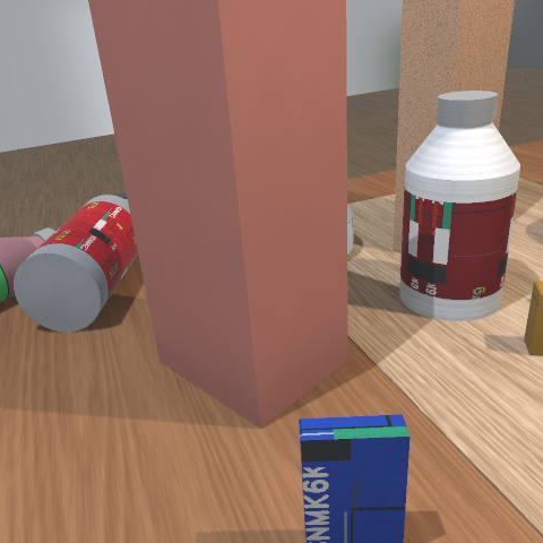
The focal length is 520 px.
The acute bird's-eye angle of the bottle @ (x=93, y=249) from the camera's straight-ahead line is 5 degrees.
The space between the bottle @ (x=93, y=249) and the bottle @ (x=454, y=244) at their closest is 19.2 cm.
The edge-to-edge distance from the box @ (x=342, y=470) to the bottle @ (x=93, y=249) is 19.4 cm.
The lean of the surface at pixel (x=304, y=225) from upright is 0 degrees.
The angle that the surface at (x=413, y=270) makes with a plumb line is 0 degrees.
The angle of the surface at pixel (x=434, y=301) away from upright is 1 degree.
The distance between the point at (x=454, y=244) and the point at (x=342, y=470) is 17.3 cm.
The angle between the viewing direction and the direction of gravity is 63 degrees.
